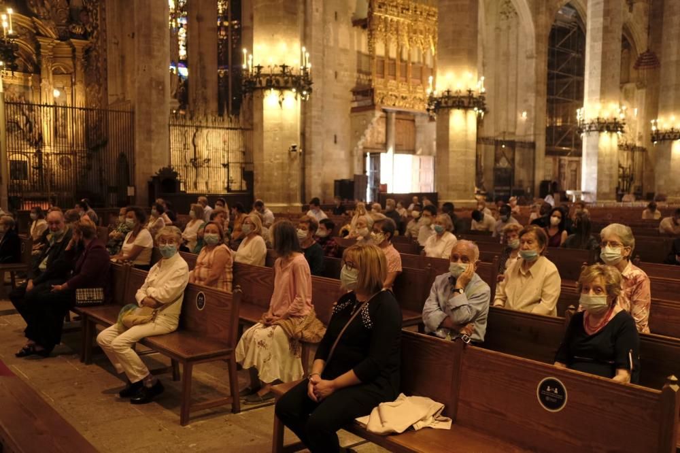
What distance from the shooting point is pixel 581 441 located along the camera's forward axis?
282 centimetres

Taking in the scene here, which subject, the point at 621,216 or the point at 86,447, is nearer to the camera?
the point at 86,447

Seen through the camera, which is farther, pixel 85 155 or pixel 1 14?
pixel 85 155

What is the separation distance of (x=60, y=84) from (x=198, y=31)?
22.3ft

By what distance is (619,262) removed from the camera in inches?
188

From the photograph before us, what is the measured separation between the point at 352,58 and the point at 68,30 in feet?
40.9

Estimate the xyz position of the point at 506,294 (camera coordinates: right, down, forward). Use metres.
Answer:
(1.42, 0.58, 5.12)

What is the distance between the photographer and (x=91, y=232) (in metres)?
6.73

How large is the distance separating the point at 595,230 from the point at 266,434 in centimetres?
1077

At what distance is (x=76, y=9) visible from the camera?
87.5ft

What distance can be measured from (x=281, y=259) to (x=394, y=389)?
198 cm

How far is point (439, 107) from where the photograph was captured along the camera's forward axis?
18.4 metres

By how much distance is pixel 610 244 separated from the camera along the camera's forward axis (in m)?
4.79

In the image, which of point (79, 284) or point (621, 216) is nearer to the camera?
point (79, 284)

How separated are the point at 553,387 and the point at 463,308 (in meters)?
1.32

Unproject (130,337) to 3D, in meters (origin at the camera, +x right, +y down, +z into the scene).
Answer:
(-1.81, 0.96, 5.18)

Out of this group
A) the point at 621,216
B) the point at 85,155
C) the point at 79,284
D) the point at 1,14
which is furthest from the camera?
the point at 85,155

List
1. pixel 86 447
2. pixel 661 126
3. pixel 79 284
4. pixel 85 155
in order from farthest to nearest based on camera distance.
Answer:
pixel 661 126 → pixel 85 155 → pixel 79 284 → pixel 86 447

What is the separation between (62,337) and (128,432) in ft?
11.3

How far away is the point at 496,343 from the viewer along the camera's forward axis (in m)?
4.57

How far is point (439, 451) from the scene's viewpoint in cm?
303

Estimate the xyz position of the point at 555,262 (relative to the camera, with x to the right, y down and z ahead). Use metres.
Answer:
(2.79, 0.46, 7.79)

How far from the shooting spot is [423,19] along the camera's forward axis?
87.9 ft
